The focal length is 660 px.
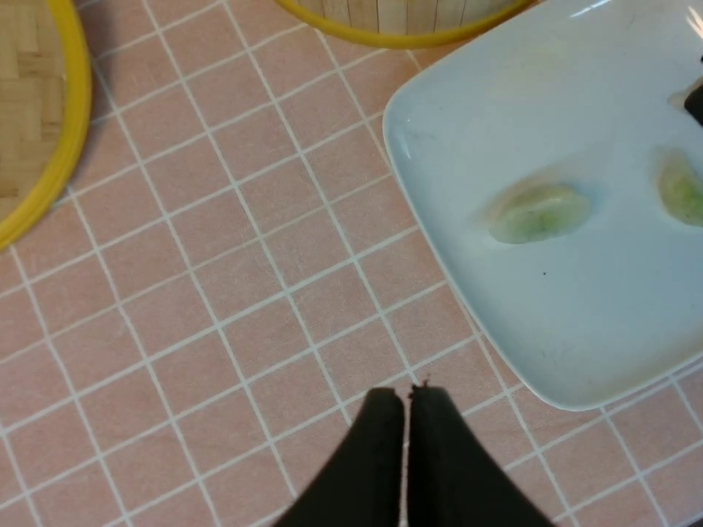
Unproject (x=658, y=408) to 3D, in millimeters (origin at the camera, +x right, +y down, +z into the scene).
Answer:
(190, 89, 398)

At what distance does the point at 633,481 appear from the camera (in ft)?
1.287

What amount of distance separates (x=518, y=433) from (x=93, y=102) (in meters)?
0.345

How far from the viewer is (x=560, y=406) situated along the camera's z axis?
15.11 inches

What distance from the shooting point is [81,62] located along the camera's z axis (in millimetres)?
423

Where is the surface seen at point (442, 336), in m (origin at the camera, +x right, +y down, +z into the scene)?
(0.057, 0.046, 0.410)

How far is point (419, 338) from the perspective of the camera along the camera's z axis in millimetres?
411

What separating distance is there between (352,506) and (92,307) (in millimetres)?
384

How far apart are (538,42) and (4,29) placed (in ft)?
1.110

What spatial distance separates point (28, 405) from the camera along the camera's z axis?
417mm

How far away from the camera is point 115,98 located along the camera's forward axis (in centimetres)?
44.6

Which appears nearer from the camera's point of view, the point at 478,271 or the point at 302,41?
the point at 478,271

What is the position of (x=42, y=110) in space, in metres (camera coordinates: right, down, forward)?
(-0.193, -0.096, 0.431)

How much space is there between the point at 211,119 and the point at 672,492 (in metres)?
0.373

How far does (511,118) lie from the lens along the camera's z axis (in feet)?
1.396

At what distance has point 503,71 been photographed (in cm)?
42.9

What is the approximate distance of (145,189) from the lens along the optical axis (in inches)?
17.14

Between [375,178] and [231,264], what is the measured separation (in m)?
0.107

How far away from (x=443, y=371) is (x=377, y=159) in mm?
142
